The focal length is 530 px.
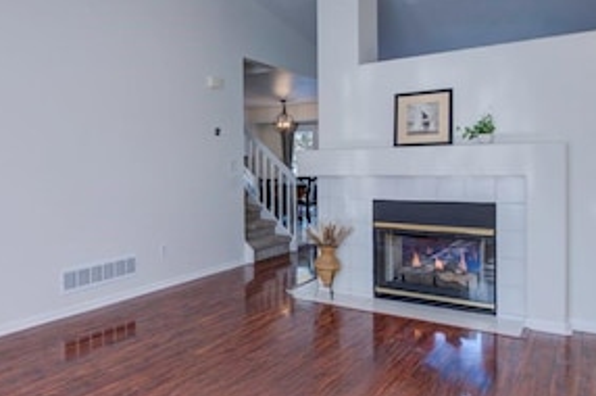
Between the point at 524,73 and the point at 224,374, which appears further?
the point at 524,73

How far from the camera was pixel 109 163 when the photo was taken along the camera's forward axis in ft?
14.9

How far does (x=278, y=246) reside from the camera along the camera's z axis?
6.90 metres

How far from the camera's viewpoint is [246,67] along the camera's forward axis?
660 cm

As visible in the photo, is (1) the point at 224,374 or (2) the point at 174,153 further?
(2) the point at 174,153

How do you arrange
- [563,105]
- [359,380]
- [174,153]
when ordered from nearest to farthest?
1. [359,380]
2. [563,105]
3. [174,153]

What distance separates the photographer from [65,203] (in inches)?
165

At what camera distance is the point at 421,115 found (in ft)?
15.3

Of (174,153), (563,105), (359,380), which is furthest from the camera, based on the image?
(174,153)

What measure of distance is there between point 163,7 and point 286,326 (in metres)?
3.21

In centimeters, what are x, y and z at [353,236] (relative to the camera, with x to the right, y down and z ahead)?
(46, 33, 501)

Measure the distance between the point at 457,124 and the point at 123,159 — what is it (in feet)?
9.57

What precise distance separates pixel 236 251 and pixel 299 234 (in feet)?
5.36

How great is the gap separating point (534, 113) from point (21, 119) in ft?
13.0

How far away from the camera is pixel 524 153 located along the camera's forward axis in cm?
420

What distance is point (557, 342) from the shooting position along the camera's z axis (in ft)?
13.0

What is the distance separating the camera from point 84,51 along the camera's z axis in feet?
13.9

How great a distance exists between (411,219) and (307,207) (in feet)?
15.9

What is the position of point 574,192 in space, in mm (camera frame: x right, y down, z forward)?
(1943, -65, 4182)

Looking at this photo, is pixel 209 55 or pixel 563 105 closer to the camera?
pixel 563 105

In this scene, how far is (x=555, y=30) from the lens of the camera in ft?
21.9

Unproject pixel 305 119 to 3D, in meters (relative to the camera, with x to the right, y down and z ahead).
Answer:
(0.07, -1.72, 11.41)

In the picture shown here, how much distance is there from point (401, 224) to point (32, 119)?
10.5 ft
